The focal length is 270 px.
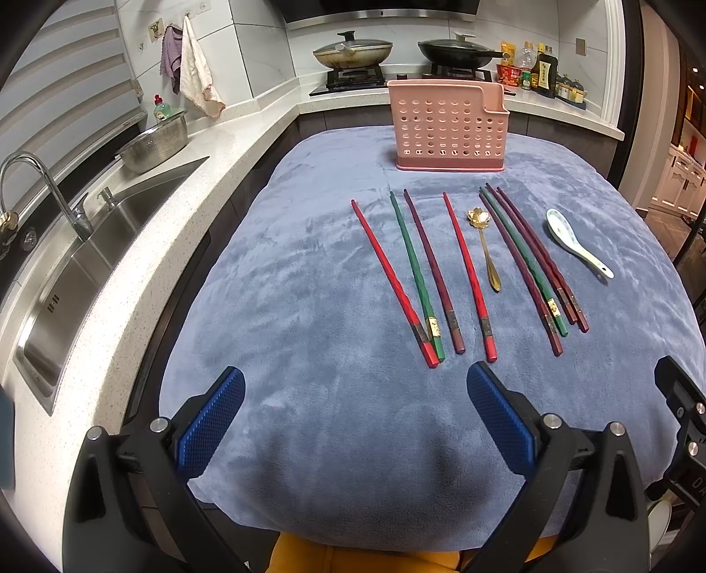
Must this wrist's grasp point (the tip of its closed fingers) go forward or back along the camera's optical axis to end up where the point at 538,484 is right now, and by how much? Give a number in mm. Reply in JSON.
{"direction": "back", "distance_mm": 91}

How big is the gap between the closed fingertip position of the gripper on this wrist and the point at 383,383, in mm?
81

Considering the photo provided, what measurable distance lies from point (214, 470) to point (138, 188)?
2.365 feet

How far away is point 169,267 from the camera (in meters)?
0.280

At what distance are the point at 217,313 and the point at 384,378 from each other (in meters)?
0.182

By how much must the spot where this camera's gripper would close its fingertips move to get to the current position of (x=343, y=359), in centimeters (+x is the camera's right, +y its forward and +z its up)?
(-0.8, 8.5, -2.5)

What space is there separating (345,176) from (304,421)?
0.363 m

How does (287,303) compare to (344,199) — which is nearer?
(287,303)

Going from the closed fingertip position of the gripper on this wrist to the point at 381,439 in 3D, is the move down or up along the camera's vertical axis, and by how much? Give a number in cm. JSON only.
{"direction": "down", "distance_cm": 7.4}

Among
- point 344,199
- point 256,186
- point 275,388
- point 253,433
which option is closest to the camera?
point 253,433

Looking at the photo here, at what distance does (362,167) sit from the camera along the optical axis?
0.429 meters

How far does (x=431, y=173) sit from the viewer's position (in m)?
0.389

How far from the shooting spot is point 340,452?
0.167 m

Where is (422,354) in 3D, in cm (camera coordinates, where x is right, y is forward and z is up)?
(5.5, 20.8, -5.5)

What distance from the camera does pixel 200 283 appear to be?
335 mm

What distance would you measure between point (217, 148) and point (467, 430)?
68.5 cm

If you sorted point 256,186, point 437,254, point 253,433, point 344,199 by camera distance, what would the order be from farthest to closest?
point 256,186 → point 344,199 → point 437,254 → point 253,433

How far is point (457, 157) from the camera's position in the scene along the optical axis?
14.56 inches

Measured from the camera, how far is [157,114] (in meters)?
0.638

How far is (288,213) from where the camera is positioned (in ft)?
1.196

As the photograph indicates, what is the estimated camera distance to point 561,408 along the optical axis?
152 millimetres

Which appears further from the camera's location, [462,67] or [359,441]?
[462,67]

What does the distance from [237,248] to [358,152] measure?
299 millimetres

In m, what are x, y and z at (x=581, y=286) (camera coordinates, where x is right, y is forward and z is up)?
(0.245, 0.216, 0.000)

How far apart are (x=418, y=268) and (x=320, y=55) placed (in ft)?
3.300

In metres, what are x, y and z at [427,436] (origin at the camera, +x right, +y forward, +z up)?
(0.052, 0.166, -0.106)
